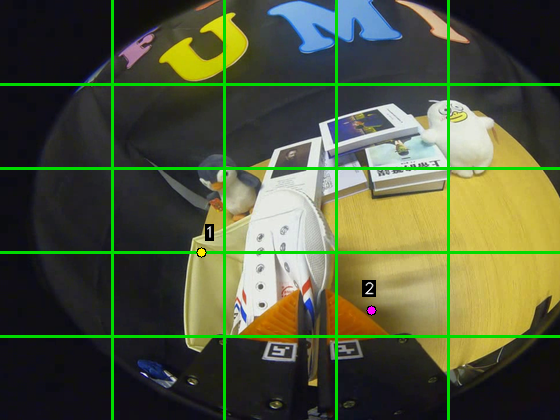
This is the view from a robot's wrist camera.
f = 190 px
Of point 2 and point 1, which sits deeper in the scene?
point 1
